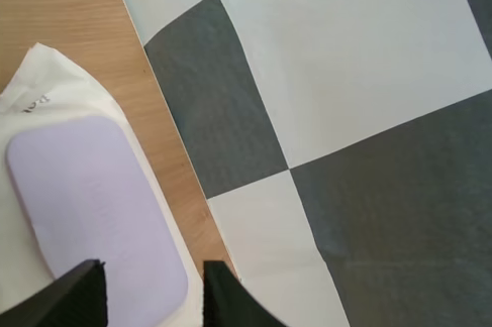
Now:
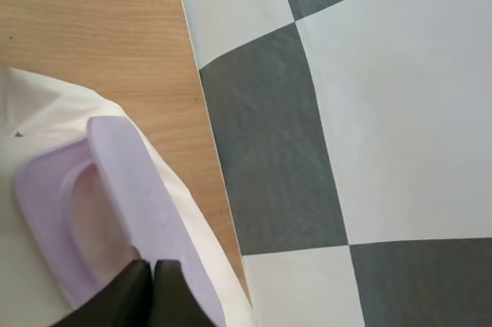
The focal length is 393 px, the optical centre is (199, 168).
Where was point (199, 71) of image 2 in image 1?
[144, 47]
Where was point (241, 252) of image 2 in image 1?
[206, 196]
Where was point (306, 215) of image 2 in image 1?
[252, 152]
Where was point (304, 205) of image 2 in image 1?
[249, 144]
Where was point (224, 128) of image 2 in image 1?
[173, 93]
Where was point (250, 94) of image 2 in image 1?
[190, 59]
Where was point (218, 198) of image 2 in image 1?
[178, 153]
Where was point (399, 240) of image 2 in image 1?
[324, 155]
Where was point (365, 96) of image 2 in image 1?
[280, 44]
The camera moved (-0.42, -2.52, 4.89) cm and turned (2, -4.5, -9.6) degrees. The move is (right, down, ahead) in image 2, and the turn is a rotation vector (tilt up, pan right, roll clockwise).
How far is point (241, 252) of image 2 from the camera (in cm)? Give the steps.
Match in image 1: (206, 196)
Lens distortion: small
With the camera's turn undone = (206, 196) rotated by (-2, 4.5, 9.6) degrees = (231, 213)
Disparity in y = 213 - 252 = -39 px
Pixels from centre = 213 - 168 = 45 px
Depth = (focal length × move down - pixels from centre × move ahead) / disparity = (393 × (-2.52) - 45 × 4.89) / (-39) = (-990.36 - 220.05) / (-39) = -1210.41 / (-39) = 31.0 cm
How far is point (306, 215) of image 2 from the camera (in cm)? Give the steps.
Match in image 1: (252, 152)
Lens distortion: small
With the camera's turn undone = (252, 152) rotated by (-2, 4.5, 9.6) degrees = (284, 177)
Disparity in y = 177 - 215 = -38 px
Pixels from centre = 177 - 168 = 9 px
Depth = (focal length × move down - pixels from centre × move ahead) / disparity = (393 × (-2.52) - 9 × 4.89) / (-38) = (-990.36 - 44.01) / (-38) = -1034.37 / (-38) = 27.2 cm
